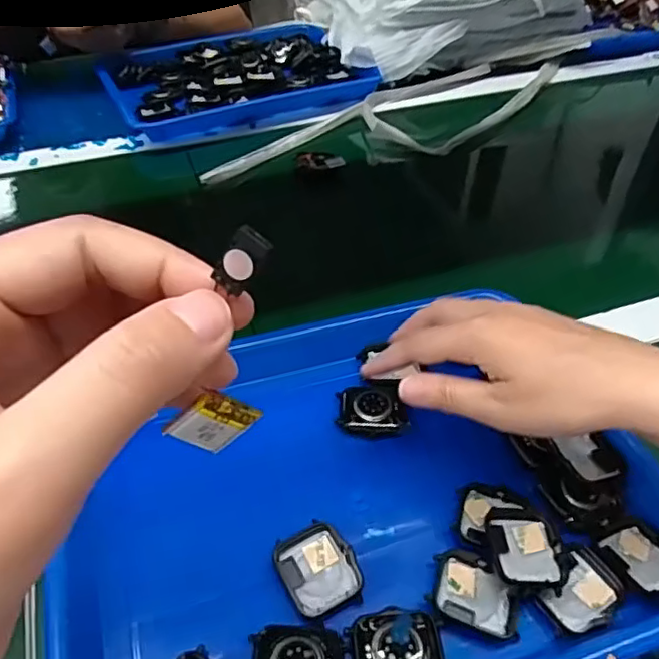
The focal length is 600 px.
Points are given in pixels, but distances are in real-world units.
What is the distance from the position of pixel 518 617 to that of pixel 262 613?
0.128m

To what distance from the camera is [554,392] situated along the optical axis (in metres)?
0.277

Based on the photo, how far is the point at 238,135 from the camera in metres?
0.703

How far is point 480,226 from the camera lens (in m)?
2.000

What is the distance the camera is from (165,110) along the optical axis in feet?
2.383

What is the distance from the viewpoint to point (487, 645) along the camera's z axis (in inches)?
11.35

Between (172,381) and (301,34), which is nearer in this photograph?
(172,381)

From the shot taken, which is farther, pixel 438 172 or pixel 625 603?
pixel 438 172

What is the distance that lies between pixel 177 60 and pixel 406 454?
0.666 meters

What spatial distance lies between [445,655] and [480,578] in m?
0.044

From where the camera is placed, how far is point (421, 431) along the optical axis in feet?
1.211

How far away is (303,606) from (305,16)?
2.821 feet

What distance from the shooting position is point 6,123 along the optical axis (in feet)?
2.294

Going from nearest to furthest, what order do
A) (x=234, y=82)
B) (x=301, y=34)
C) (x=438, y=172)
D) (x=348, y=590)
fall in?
(x=348, y=590), (x=234, y=82), (x=301, y=34), (x=438, y=172)

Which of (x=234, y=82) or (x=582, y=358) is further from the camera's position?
(x=234, y=82)

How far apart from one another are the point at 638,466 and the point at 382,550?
0.154m

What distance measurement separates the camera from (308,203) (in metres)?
1.070

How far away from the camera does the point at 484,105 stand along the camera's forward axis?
2.596 ft

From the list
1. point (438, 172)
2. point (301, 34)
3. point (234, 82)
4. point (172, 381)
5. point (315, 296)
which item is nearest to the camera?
point (172, 381)

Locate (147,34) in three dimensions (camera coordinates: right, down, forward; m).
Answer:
(-0.251, -0.407, 0.822)

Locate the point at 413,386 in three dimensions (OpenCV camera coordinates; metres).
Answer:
(0.044, 0.030, 0.317)

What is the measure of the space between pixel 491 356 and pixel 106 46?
2.284ft

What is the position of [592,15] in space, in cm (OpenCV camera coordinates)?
(40.8, -48.7, 92.5)
